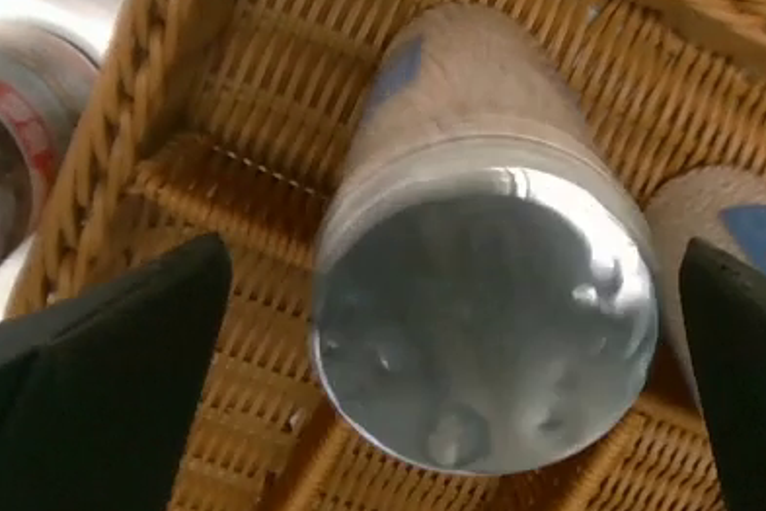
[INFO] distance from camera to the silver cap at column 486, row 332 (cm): 12.3
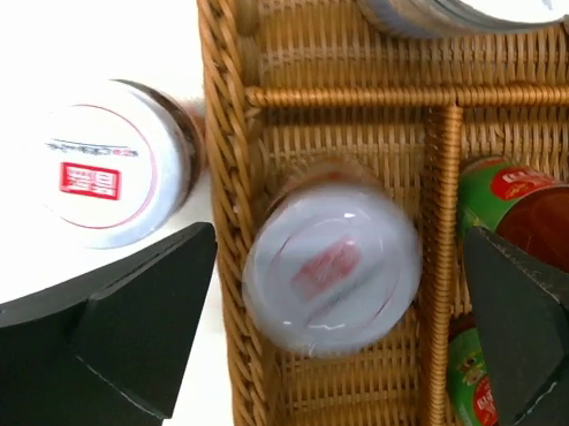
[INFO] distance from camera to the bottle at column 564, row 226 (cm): 15.0
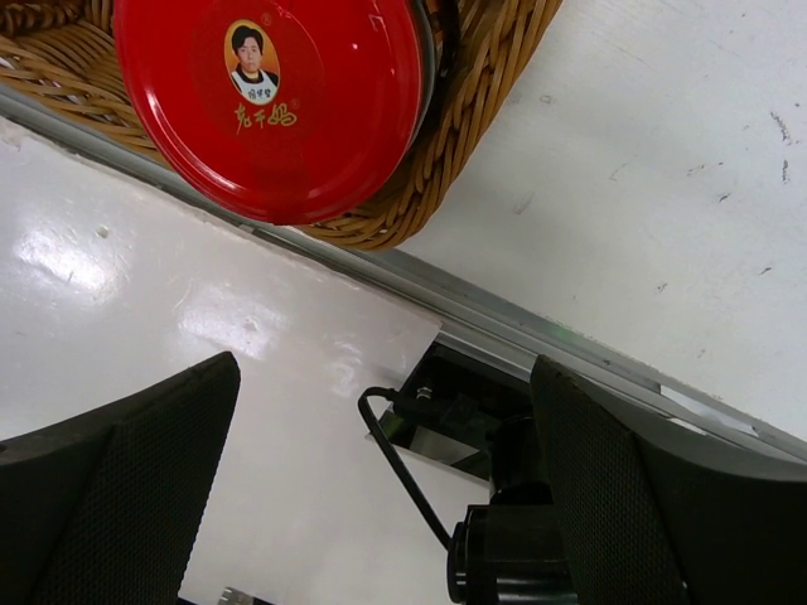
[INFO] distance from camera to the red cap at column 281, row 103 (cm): 10.2
